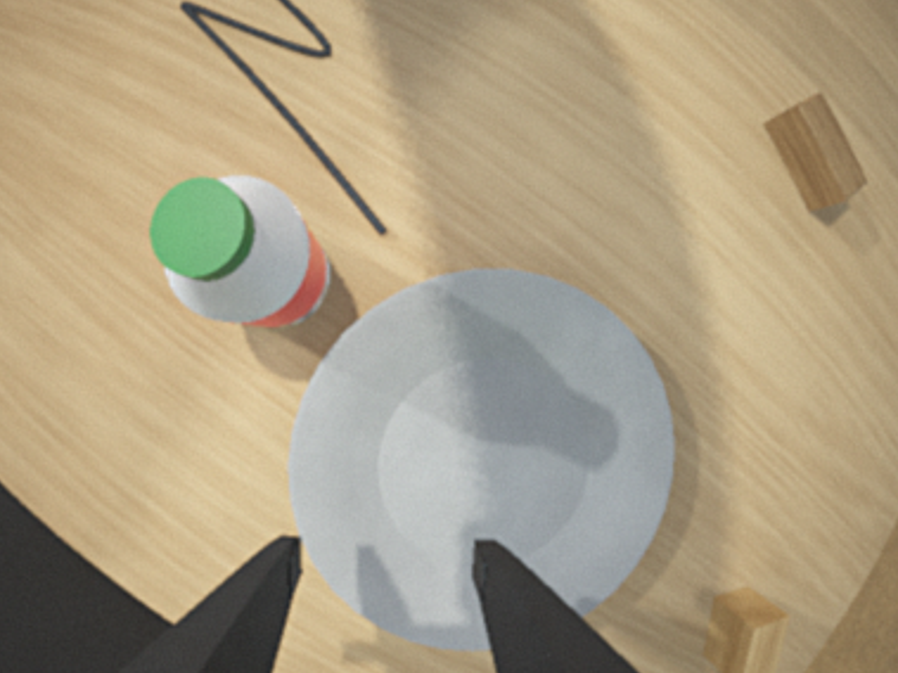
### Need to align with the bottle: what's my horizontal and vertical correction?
46 mm to the left and 97 mm up should do it.

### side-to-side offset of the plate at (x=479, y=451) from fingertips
Probably 47 mm to the right.

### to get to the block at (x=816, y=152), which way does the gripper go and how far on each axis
Looks like 265 mm to the right, 188 mm up and 84 mm forward.

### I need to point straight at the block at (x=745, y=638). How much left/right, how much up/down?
You'd go 216 mm to the right and 110 mm down.

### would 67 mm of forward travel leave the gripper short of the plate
yes

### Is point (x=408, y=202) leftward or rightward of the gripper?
Right, no doubt.

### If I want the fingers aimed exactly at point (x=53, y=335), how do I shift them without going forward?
197 mm to the left and 72 mm up to line up with point (x=53, y=335).

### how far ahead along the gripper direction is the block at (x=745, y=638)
71 mm ahead.

